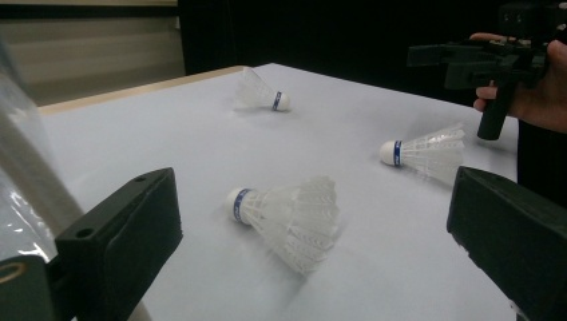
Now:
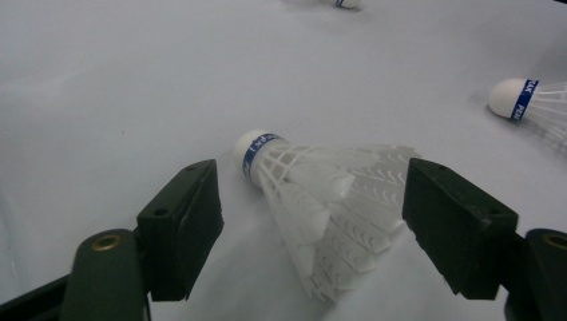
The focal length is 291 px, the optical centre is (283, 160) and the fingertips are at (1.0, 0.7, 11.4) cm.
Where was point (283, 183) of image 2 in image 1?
[261, 220]
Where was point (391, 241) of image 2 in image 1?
[333, 241]
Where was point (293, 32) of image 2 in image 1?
[247, 129]
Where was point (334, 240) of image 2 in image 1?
[299, 246]
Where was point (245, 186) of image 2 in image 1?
[236, 225]
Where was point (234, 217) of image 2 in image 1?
[230, 244]
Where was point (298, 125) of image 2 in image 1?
[263, 183]
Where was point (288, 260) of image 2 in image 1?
[275, 260]
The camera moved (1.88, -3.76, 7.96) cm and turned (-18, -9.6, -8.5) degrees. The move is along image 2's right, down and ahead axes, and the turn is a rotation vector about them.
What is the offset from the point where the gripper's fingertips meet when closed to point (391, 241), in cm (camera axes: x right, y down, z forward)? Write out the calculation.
Same point in image 1: (333, 241)
Lens distortion: small
With the camera's turn undone = (333, 241) rotated by (18, 9.6, 8.5) degrees = (376, 159)
Shift in y = 159 - 241 = -82 px
Pixels from centre = 159 - 160 = -1 px
Depth = (focal length * move down - pixels from centre * move ahead) / shift = (291 * (-3.76) - (-1) * 7.96) / (-82) = (-1094.16 - (-7.96)) / (-82) = -1086.2 / (-82) = 13.2 cm
Right of the camera = (x - centre x) * depth / focal length = (391 - 283) * 13.2 / 291 = 4.9 cm
Down from the camera = (y - centre y) * depth / focal length = (241 - 160) * 13.2 / 291 = 3.7 cm
From the fingertips = (right, down, depth) - fingertips = (4.9, 3.7, 13.2) - (1.0, 0.7, 11.4) = (3.9, 3.0, 1.8) cm
Would closing now pinch that exact spot? no
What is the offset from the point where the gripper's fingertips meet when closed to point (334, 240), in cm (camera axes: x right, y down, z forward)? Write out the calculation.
Same point in image 1: (299, 246)
Lens distortion: small
With the camera's turn undone = (299, 246) rotated by (18, 9.6, 8.5) degrees = (341, 158)
Shift in y = 158 - 240 = -82 px
Pixels from centre = 158 - 160 = -2 px
Depth = (focal length * move down - pixels from centre * move ahead) / shift = (291 * (-3.76) - (-2) * 7.96) / (-82) = (-1094.16 - (-15.92)) / (-82) = -1078.24 / (-82) = 13.1 cm
Right of the camera = (x - centre x) * depth / focal length = (334 - 283) * 13.1 / 291 = 2.3 cm
Down from the camera = (y - centre y) * depth / focal length = (240 - 160) * 13.1 / 291 = 3.6 cm
From the fingertips = (right, down, depth) - fingertips = (2.3, 3.6, 13.1) - (1.0, 0.7, 11.4) = (1.3, 2.9, 1.7) cm
Would closing now pinch that exact spot? no
